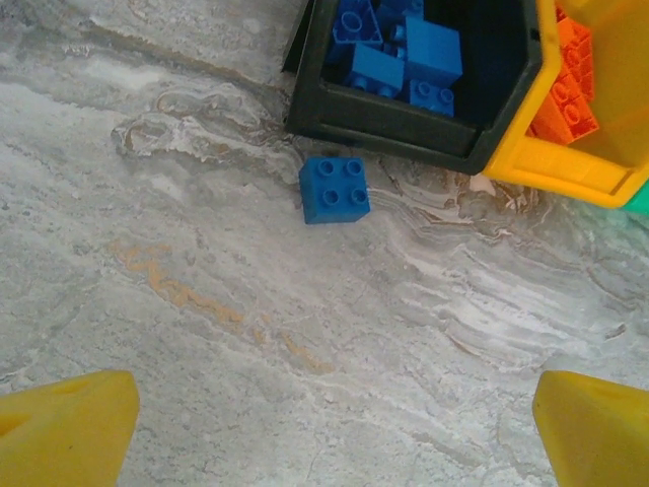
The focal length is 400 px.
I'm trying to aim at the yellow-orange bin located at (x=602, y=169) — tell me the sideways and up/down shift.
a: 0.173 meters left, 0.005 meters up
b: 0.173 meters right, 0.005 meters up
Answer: b
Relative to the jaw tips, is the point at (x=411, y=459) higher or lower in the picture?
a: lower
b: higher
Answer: a
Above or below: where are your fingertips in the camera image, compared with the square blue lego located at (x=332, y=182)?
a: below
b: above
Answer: a
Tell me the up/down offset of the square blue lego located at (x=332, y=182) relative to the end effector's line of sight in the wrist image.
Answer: 0.010 meters up
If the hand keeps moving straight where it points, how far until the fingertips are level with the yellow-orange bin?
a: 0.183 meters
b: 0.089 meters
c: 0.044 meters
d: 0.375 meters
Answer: a
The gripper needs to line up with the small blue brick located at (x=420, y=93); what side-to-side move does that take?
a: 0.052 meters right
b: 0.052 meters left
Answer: a
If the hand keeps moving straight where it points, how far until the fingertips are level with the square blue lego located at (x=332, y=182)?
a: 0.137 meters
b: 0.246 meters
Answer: a
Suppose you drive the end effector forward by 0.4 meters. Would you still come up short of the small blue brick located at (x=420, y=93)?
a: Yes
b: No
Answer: b
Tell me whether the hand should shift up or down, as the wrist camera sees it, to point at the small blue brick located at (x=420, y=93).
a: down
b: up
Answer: b
